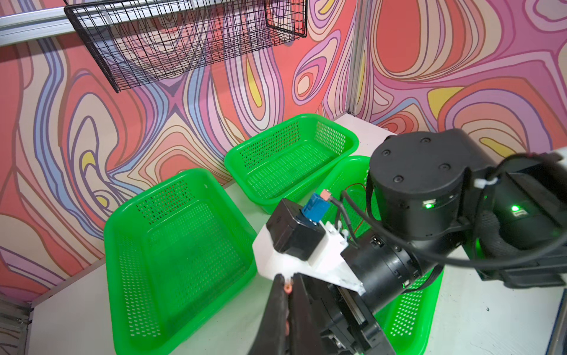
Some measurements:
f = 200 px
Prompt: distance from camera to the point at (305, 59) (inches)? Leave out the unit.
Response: 26.6

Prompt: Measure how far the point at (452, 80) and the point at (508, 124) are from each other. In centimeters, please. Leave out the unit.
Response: 18.5

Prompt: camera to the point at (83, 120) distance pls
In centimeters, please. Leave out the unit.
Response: 40.7

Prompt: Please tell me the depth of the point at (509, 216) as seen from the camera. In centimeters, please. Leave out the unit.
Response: 14.9

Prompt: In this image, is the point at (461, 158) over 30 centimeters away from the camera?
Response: Nope

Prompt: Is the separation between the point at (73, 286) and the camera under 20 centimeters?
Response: Nope

